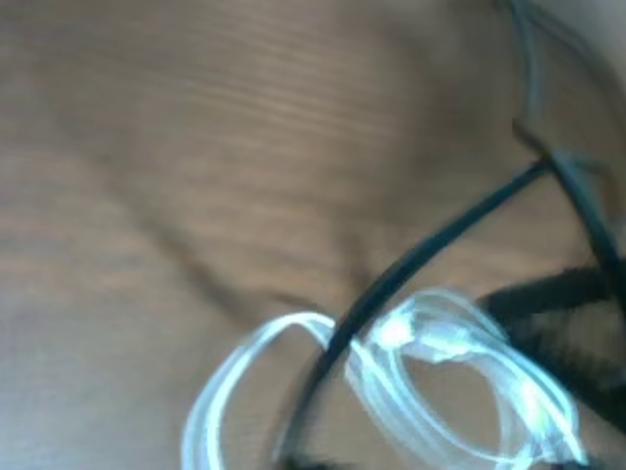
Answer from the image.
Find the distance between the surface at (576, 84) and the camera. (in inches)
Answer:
16.6
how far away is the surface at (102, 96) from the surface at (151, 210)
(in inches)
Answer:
1.8
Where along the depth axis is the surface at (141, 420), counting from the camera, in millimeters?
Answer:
271
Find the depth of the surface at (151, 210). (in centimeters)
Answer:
27.7
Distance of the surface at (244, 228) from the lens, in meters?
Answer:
0.297
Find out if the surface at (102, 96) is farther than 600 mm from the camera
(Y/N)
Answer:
N.
